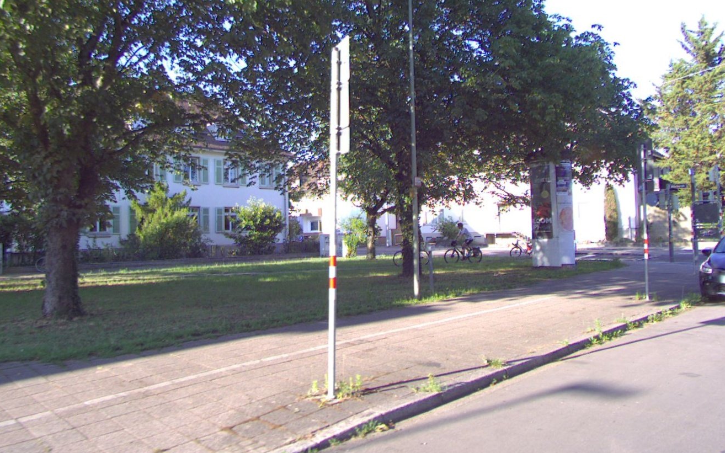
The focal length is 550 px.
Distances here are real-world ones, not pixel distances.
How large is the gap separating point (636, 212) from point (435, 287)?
4112 cm

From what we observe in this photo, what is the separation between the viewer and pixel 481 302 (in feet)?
36.8

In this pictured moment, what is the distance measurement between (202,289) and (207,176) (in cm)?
2333

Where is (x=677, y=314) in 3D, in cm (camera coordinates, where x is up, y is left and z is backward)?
(-147, -540, -1038)

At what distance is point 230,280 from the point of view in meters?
18.4

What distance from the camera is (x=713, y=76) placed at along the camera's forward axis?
44.7 m

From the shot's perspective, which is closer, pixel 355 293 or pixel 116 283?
pixel 355 293

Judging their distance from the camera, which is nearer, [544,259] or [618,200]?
[544,259]

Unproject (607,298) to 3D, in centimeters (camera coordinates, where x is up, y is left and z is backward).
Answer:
(-141, -498, -1211)

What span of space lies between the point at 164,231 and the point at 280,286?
18203 millimetres

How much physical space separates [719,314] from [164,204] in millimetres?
28718

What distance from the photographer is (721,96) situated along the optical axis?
4827 cm

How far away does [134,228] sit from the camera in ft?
109

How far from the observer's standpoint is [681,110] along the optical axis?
45470 mm

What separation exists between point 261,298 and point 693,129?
42073 mm

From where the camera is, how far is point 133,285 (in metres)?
16.3

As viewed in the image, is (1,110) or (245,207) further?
(245,207)

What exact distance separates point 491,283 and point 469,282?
530mm

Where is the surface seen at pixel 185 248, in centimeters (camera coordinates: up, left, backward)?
(-130, 1075, -3207)

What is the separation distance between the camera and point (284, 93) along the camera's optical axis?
9.40m

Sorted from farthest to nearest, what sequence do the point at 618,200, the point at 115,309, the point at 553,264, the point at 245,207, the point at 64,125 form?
the point at 618,200
the point at 245,207
the point at 553,264
the point at 115,309
the point at 64,125

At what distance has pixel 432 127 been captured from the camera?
15.3 meters

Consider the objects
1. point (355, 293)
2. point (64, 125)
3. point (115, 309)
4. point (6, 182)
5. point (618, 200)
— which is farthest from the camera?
point (618, 200)
